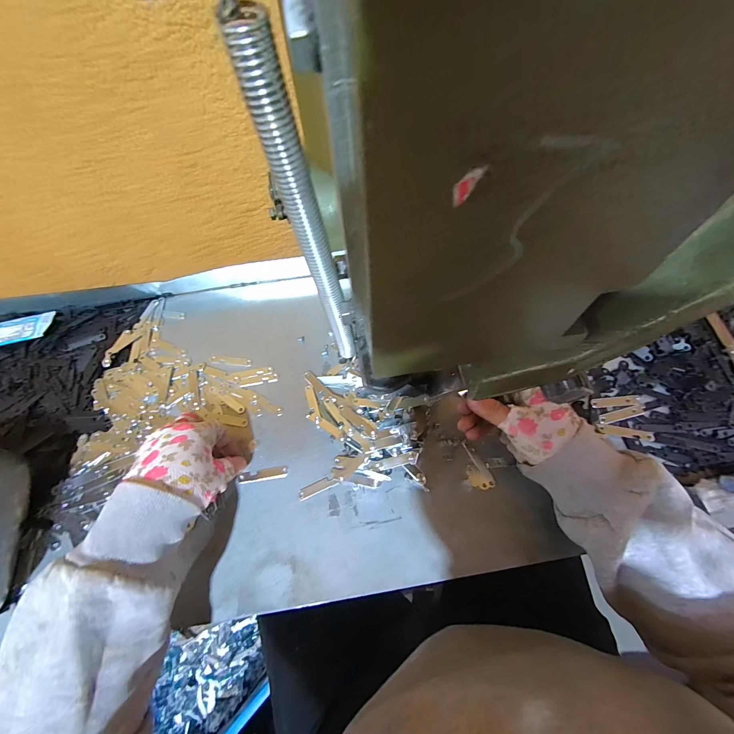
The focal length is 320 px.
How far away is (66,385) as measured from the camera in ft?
1.29

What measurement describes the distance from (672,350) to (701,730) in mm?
346

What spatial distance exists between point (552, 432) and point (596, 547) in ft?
0.30

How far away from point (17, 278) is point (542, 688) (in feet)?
5.96

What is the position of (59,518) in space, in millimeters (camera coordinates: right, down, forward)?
(-324, 159, 334)

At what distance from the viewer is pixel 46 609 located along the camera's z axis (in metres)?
0.20

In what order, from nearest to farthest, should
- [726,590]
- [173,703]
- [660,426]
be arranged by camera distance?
[726,590], [660,426], [173,703]

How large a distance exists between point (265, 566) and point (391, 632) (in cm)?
23.1

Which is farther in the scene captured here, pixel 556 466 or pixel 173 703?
pixel 173 703

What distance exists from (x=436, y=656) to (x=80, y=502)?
0.40 meters

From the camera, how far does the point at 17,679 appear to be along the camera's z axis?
6.96 inches

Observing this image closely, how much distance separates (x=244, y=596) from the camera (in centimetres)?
29.7

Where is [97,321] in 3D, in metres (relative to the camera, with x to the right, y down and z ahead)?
(-0.368, -0.062, 0.434)

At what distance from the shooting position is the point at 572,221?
0.341ft

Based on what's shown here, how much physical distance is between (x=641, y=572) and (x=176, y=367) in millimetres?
515

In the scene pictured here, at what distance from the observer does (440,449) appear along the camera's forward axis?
351mm

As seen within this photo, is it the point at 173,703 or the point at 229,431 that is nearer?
the point at 229,431

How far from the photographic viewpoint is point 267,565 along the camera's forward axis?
0.31 meters

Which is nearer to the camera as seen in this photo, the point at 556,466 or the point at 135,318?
the point at 556,466

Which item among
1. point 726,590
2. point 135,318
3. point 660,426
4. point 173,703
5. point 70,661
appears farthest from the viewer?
point 173,703

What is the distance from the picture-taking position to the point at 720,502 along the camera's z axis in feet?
0.97

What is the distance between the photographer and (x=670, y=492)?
0.24 metres

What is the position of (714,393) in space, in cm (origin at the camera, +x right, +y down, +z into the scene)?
(38.8, 2.9, 35.3)
